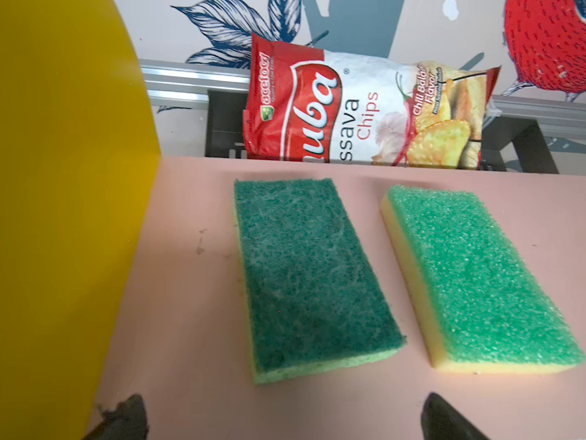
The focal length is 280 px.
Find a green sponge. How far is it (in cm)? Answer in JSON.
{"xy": [321, 323], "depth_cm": 13.3}
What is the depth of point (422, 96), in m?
0.275
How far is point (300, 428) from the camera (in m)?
0.121
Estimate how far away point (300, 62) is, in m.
0.267
